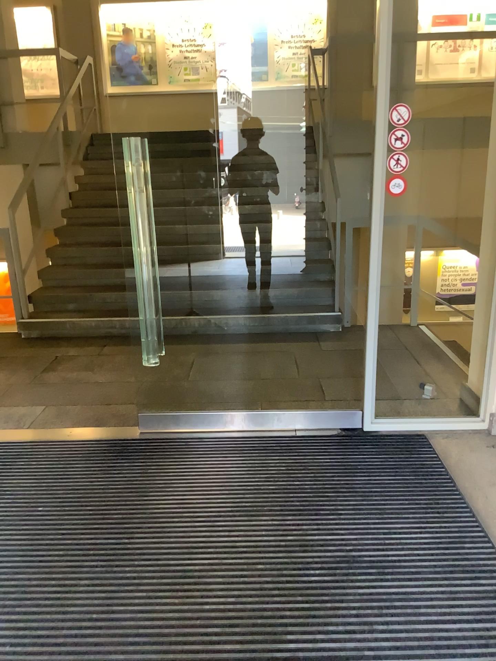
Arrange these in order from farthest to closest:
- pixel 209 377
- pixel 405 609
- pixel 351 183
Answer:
pixel 351 183, pixel 209 377, pixel 405 609

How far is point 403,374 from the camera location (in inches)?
144

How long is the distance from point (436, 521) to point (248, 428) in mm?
1075

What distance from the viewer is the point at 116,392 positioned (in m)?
3.55

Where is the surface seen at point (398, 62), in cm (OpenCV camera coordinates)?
(69, -120, 252)

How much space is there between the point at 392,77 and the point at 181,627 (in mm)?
2408

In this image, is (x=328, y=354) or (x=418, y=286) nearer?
(x=328, y=354)

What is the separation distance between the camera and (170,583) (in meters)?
1.93

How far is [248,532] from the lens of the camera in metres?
2.19

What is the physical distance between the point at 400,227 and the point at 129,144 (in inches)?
116

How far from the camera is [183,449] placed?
9.36 ft

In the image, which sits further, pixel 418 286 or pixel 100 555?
pixel 418 286

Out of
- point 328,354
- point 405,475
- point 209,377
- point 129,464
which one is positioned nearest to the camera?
point 405,475

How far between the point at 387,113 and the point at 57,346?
319 cm

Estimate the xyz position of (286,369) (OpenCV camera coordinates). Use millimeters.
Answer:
(280, 323, 3857)

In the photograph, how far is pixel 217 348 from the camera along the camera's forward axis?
14.2 feet

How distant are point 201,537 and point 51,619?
0.61 metres

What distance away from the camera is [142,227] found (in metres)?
2.80

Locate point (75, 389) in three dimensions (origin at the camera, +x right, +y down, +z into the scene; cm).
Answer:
(-113, 44, 362)

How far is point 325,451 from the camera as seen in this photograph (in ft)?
9.14

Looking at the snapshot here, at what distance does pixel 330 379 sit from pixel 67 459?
5.71ft

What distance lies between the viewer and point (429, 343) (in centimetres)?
436

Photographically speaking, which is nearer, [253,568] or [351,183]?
[253,568]
